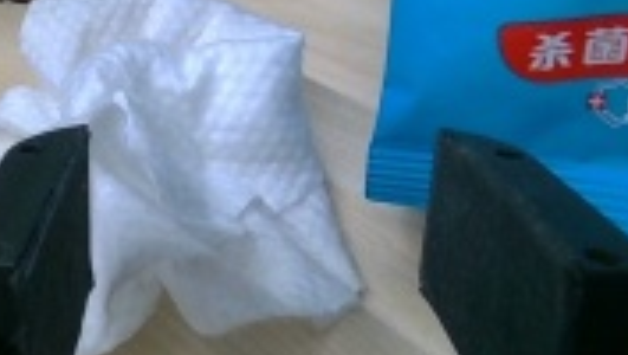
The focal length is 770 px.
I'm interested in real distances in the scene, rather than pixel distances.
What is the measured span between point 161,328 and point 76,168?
3.27 inches

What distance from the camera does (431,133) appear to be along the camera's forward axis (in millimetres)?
148

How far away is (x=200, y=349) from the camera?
0.161 meters

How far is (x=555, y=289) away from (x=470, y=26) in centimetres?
6.9

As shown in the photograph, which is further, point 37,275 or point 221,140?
point 221,140

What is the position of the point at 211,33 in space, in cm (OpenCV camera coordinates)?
(-2.2, -3.1, 16.3)

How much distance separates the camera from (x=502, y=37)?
0.135 m

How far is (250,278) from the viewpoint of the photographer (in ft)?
0.475

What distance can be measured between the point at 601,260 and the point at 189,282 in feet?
0.220

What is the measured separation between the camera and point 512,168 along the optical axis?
92 mm

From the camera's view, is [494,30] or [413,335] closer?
[494,30]

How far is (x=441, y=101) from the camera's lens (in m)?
0.143

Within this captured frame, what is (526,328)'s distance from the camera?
8.2cm

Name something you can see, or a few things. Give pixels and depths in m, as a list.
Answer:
- wipe (189, 168): 0.143 m

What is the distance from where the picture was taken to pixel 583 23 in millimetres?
131

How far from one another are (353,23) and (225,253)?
0.330 ft

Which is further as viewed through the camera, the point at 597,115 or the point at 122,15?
the point at 122,15

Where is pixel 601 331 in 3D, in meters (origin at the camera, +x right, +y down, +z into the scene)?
(0.025, 0.014, 0.075)
